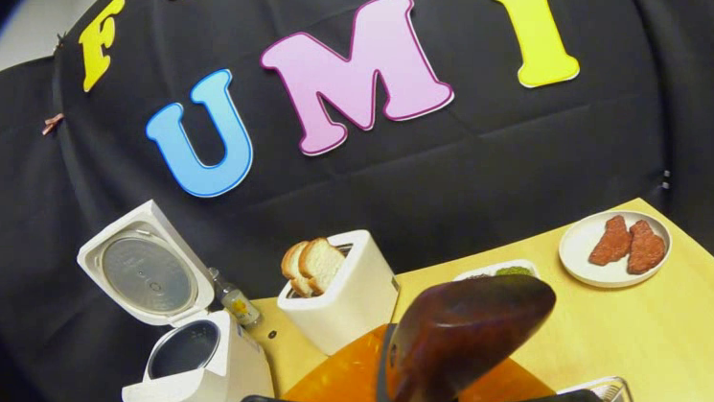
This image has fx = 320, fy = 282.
- more remote of the point at 419,212 and the point at 612,336: point at 419,212
- the point at 661,175 depth from viewpoint (inches): 22
- the point at 375,134 depth estimate (inches): 25
- Euclidean distance the point at 300,161 to the point at 375,134 (inches): 7
- lens-to-point at 479,161 distance (inches): 25
- nearest to cam (the point at 339,237|the point at 300,161): point at 339,237
